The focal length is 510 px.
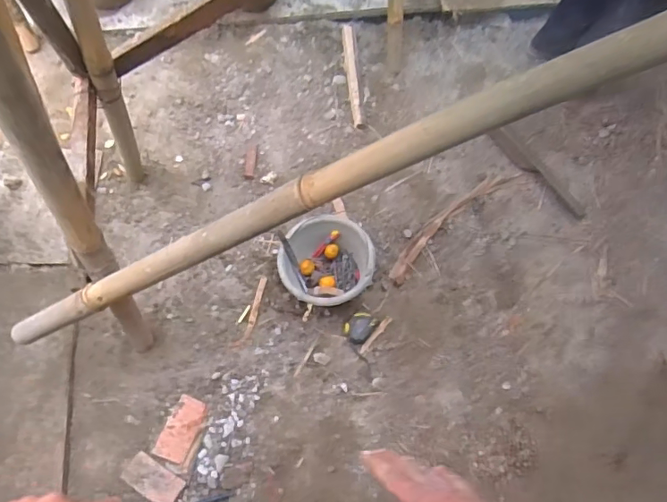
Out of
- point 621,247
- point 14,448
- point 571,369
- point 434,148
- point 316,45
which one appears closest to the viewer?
point 434,148

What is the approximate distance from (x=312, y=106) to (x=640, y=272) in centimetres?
115.1

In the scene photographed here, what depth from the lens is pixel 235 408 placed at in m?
1.342

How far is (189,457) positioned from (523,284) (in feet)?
3.429

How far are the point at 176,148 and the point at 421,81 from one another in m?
0.883

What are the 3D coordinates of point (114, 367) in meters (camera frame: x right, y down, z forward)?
(-0.583, 0.310, 1.356)

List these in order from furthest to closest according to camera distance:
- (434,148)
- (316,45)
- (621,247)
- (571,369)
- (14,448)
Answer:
(316,45) → (621,247) → (571,369) → (14,448) → (434,148)

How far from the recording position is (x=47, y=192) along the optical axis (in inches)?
29.93

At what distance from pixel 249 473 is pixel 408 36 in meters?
1.543

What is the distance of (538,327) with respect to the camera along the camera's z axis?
1483 mm

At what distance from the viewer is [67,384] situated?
1.351 metres

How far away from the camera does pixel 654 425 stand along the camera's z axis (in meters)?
1.339

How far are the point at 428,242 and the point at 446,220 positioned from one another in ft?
0.323

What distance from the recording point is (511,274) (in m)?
1.537

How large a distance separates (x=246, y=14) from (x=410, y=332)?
125.2 cm

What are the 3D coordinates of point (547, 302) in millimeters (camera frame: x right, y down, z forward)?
(620, 151, 1498)

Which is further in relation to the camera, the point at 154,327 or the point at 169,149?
the point at 169,149

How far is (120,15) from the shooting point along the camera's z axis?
71.22 inches

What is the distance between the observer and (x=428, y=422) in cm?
136.2

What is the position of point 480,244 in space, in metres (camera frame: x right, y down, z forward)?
(0.447, -0.019, 1.574)

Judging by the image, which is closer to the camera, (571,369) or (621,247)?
(571,369)

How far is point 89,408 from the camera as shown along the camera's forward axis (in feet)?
4.210
